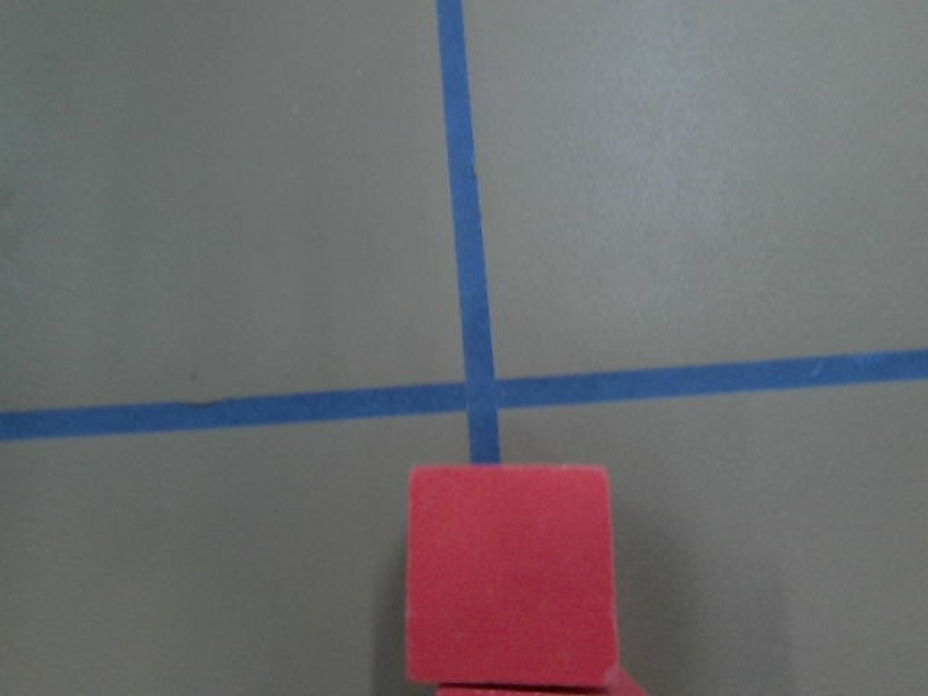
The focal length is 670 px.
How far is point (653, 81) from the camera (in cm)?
27.1
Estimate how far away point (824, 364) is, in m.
0.238
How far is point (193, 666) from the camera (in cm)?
23.4
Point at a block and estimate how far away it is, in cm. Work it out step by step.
Location: (511, 583)
Opposite edges: (408, 577), (612, 577)
Apparent size = 612 - 408 = 204 px
Actual size ~ 5.6 cm
Distance = focal length * actual size / apparent size = 670 * 5.6 / 204 = 18.4 cm
